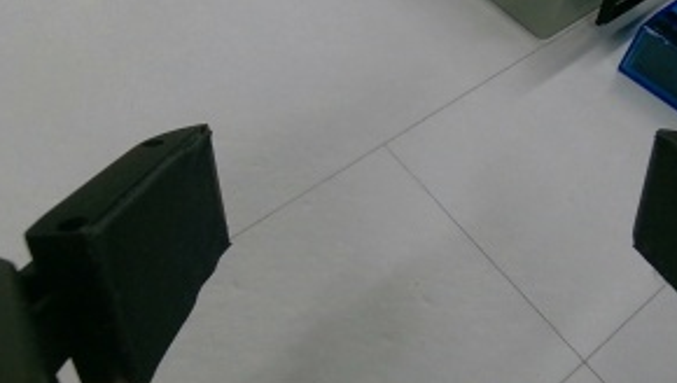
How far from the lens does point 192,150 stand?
0.091 metres

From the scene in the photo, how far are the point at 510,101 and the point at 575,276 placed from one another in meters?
0.070

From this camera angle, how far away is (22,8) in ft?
0.738

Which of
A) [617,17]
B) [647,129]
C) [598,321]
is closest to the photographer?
[598,321]

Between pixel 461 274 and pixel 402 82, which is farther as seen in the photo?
pixel 402 82

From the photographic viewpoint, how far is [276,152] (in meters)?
0.178

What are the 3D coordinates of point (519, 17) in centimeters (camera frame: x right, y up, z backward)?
(7.3, 7.1, -19.9)

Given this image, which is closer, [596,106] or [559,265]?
[559,265]

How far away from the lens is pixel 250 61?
0.201 m

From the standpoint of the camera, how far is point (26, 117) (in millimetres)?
194

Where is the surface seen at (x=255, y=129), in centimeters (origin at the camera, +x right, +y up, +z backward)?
(-2.9, 2.2, -18.4)

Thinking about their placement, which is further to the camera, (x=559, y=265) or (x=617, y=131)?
(x=617, y=131)

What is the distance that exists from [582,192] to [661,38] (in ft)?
0.208

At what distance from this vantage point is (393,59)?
0.645 feet

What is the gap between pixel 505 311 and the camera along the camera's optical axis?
0.143 m

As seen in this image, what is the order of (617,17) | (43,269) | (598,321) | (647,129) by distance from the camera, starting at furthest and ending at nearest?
(617,17), (647,129), (598,321), (43,269)

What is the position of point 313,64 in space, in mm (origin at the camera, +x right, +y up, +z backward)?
(-9, 49, -198)

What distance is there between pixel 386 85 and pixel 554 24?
70 millimetres

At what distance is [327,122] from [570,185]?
87 mm

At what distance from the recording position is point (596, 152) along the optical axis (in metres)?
0.167

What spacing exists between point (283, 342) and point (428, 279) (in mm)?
46

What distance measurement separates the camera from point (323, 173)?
0.564 ft

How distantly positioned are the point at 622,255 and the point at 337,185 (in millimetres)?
93
